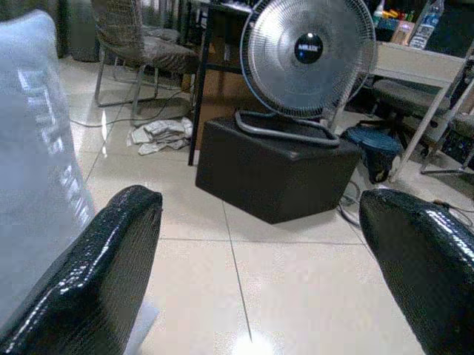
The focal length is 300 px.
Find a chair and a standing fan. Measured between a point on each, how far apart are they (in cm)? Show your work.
Chair: pixel (145, 44), depth ~ 144.4 cm
Standing fan: pixel (306, 47), depth ~ 96.3 cm
Offset across the image ~ 70.1 cm
Depth offset = 144.4 - 96.3 = 48.1 cm
Total distance = sqrt(offset across the image**2 + depth offset**2) = sqrt(70.1**2 + 48.1**2) = 85.0 cm
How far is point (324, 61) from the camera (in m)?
0.994
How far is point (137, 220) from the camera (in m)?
0.077
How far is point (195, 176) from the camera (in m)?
1.300
